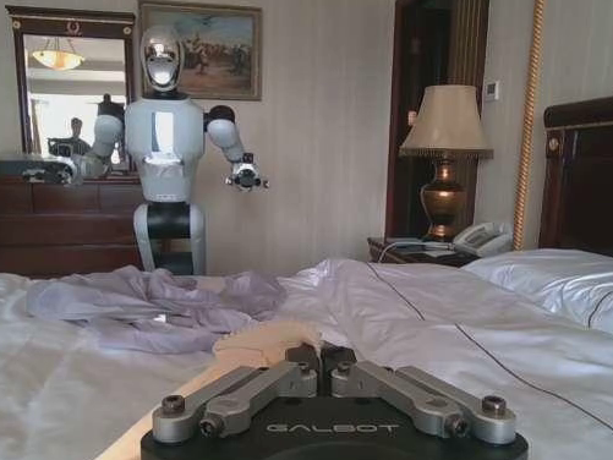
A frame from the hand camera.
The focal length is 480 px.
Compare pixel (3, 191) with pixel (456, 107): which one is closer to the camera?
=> Pixel (456, 107) is closer.
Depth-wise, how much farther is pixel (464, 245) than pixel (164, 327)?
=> by 1.12 m
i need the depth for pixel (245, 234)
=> Looks like 3.49 m.
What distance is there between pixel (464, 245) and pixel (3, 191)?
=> Close to 2.47 m.
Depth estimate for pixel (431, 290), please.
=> I'd say 1.20 m.
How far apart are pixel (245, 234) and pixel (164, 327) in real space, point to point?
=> Roughly 2.58 m in a straight line.
